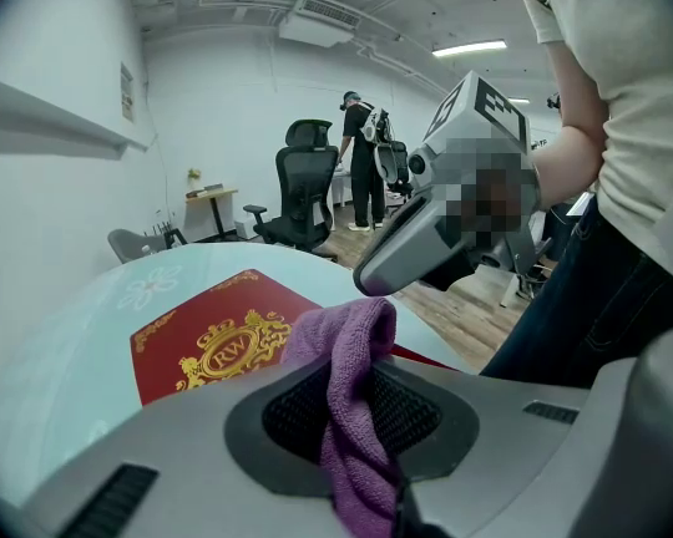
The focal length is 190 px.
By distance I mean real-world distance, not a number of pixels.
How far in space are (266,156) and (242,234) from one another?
1.16 m

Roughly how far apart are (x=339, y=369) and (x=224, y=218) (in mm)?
2827

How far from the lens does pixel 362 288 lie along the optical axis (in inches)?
4.84

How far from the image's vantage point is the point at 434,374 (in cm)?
6.8

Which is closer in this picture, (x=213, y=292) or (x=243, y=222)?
(x=213, y=292)

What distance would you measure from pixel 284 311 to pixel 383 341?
0.10 m

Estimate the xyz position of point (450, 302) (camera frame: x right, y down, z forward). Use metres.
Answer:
(0.814, 0.241, 1.214)

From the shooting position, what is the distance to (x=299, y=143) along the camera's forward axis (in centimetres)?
94.1

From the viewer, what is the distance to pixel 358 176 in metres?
2.09

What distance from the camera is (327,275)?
1.033 feet

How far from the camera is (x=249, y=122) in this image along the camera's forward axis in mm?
2008

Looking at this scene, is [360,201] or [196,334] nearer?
[196,334]

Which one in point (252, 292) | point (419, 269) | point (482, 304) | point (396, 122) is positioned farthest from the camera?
point (396, 122)

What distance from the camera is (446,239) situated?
100 mm

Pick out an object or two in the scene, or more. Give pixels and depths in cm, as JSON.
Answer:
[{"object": "cloth", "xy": [344, 346], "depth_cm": 9.1}]

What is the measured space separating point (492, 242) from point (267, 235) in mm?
1361

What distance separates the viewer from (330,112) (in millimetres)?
2555

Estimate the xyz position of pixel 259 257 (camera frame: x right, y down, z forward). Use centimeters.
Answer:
(-16.0, -2.4, 37.8)
